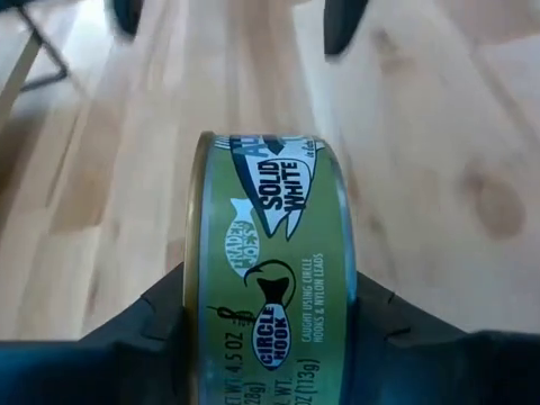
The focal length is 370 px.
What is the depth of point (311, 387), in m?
0.074
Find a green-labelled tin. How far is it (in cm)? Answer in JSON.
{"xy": [269, 270], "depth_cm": 7.4}
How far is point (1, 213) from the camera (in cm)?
25.1
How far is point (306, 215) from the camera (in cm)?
7.8
